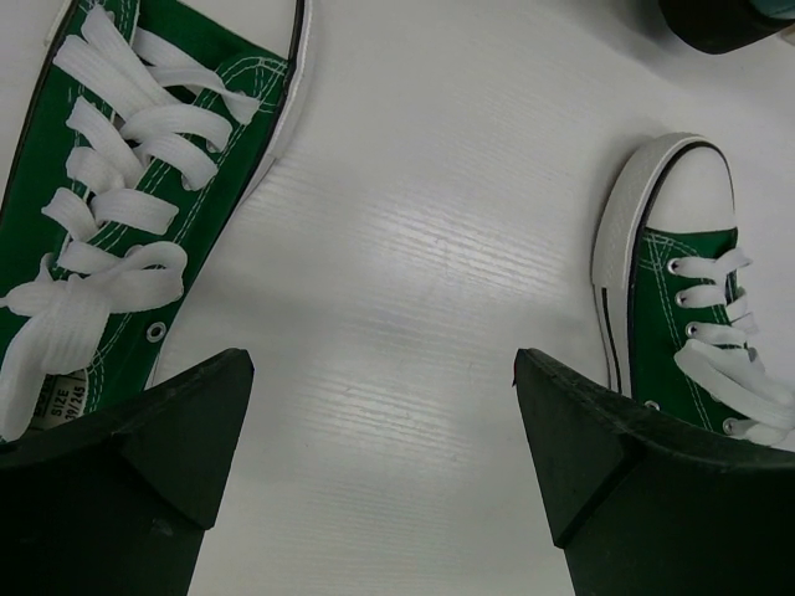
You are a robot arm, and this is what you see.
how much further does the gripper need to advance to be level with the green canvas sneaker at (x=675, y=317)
about 7.5cm
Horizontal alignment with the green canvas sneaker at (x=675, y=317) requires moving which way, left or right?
right
